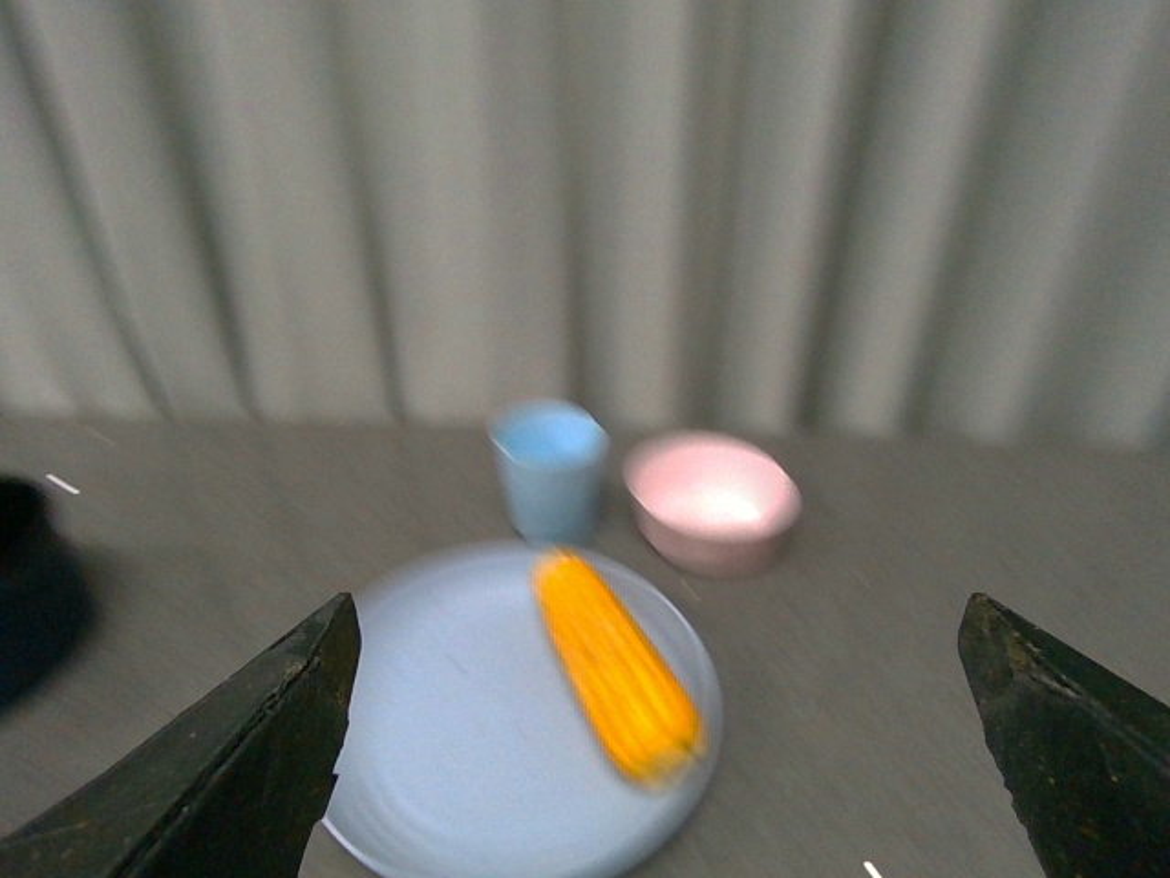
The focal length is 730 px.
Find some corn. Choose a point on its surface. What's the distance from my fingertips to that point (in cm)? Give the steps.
Where the fingertips would meet: at (643, 611), depth ≈ 10.0 cm
Corn: at (644, 717), depth ≈ 35.9 cm
Ahead = object depth - fingertip depth = 35.9 - 10.0 = 25.9 cm
Right of the fingertips ≈ 2.1 cm
Down from the fingertips ≈ 11.1 cm
Total distance = √(ahead² + right² + down²) = √(25.9² + 2.1² + 11.1²) = 28.3 cm
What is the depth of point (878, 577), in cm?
51.3
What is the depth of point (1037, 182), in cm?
58.5
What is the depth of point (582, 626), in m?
0.410
